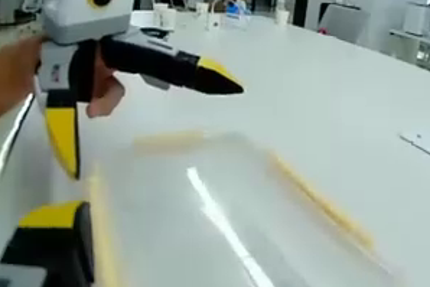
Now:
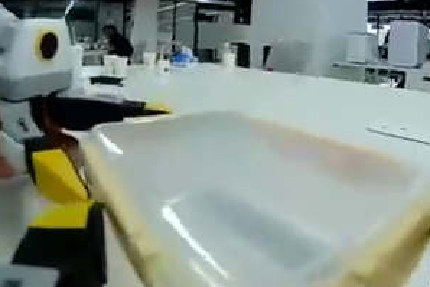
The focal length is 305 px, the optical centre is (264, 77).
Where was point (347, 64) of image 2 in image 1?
[403, 33]
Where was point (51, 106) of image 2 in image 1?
moved
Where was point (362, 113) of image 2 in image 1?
[401, 111]
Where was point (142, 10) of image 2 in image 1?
out of view
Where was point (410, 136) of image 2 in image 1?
out of view
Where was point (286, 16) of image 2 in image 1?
out of view
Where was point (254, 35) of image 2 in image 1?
out of view
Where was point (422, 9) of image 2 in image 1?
out of view
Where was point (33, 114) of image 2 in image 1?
moved
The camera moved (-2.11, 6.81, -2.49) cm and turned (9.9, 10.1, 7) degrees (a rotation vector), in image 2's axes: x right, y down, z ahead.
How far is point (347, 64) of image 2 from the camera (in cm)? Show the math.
Match in image 1: (403, 33)
Lens distortion: too large to triangulate
Depth by eye ~ 279.3 cm
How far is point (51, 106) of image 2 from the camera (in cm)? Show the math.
Match in image 1: it moved, so can't triangulate
Depth by eye ~ 21.9 cm
